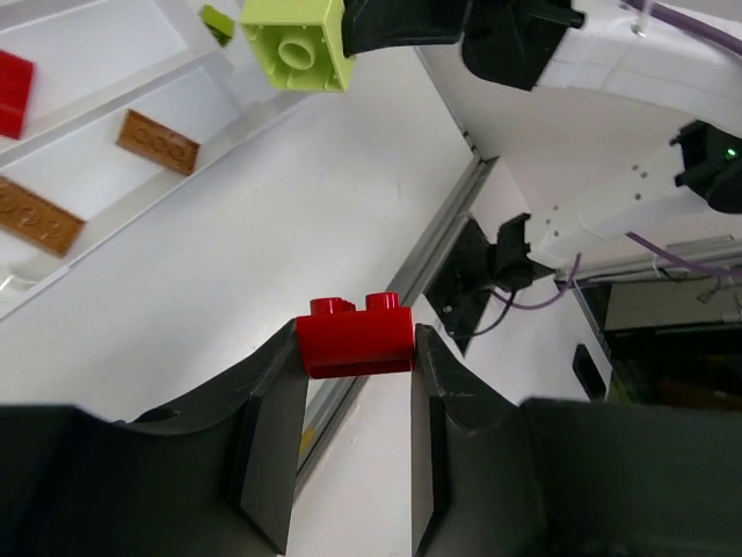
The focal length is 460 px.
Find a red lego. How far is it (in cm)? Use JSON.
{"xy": [12, 116], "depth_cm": 31.7}
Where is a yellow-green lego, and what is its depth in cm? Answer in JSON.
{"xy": [295, 35], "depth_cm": 16.3}
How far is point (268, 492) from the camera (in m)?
0.092
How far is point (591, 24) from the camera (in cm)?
29.4
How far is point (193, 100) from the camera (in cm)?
43.3
